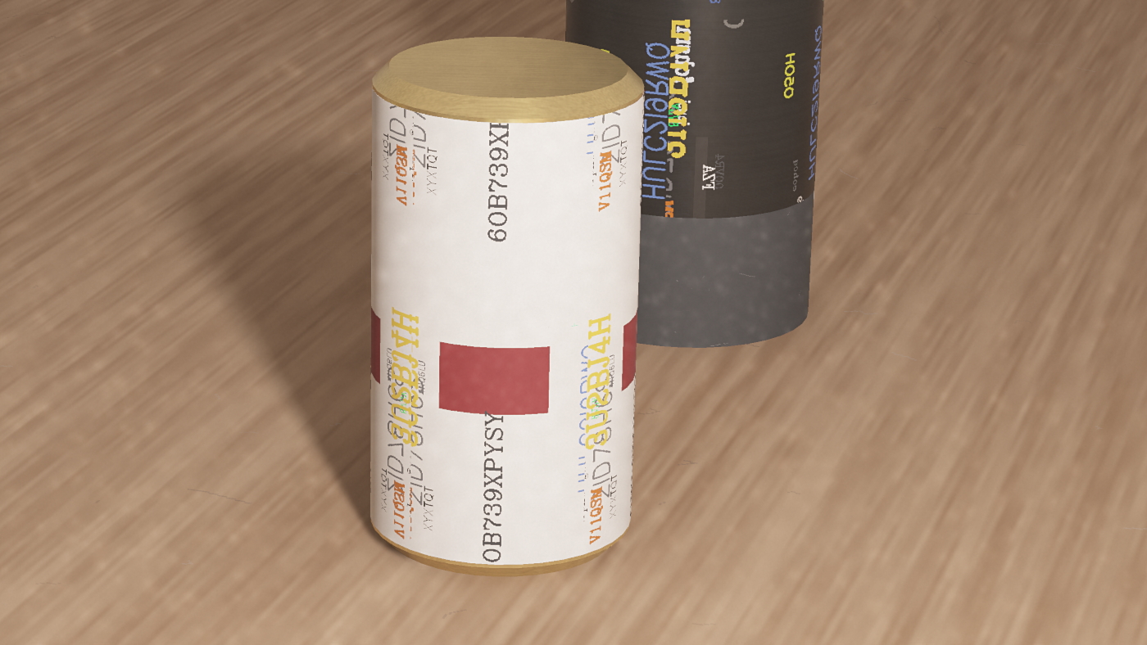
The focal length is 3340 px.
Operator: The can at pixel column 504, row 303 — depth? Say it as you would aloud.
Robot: seventy-nine centimetres
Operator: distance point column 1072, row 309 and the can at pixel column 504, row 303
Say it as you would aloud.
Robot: twenty-nine centimetres
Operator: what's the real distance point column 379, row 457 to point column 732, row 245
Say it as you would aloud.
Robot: eighteen centimetres
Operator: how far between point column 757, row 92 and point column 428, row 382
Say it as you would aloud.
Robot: twenty centimetres
